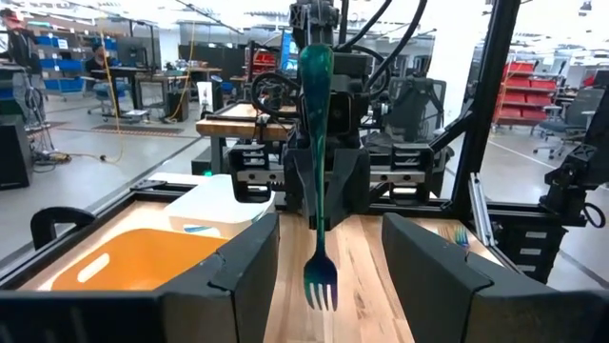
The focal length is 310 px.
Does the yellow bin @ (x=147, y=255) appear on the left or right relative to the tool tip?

Left.

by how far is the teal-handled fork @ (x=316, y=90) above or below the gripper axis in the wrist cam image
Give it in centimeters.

Up by 4 centimeters.

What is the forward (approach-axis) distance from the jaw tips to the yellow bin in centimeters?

26 centimeters.

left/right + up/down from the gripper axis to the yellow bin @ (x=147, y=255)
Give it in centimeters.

Left by 23 centimeters; down by 20 centimeters.

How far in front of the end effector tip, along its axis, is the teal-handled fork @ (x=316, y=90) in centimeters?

10 centimeters.

